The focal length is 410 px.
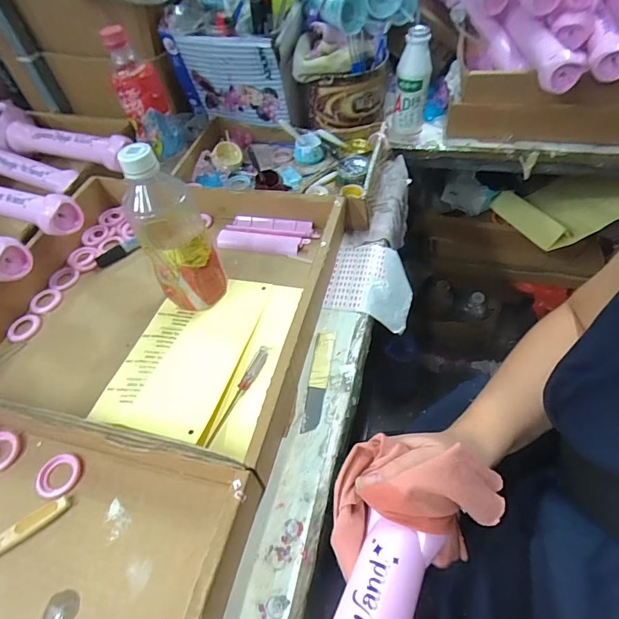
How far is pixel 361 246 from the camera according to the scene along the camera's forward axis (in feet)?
1.730

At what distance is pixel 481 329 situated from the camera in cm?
107.0

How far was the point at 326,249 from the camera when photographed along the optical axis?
45.2 centimetres

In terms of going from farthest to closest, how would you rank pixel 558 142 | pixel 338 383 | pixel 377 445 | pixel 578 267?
pixel 578 267 > pixel 558 142 > pixel 338 383 > pixel 377 445

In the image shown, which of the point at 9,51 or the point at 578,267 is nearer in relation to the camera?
the point at 9,51

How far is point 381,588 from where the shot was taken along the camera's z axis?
0.212 metres

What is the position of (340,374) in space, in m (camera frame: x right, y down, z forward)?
(0.032, 0.067, 0.417)

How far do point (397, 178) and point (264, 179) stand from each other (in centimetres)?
19.8

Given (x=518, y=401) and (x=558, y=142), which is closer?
(x=518, y=401)

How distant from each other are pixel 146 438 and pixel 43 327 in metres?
0.246

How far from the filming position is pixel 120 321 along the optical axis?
478mm

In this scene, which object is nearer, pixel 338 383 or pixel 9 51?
pixel 338 383

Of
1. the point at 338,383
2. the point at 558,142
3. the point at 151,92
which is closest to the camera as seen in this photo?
the point at 338,383

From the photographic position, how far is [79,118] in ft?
2.251

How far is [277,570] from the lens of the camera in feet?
1.031

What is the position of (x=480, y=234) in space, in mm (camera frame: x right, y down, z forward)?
(375, -165, 890)

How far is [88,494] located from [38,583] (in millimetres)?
68

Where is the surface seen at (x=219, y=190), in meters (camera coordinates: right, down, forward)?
(-0.120, -0.159, 0.543)

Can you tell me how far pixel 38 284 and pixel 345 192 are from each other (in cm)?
42.7

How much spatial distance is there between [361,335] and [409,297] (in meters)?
0.108

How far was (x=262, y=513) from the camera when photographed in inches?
13.33

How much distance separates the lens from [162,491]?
1.164 ft

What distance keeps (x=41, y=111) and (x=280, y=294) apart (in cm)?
58.8
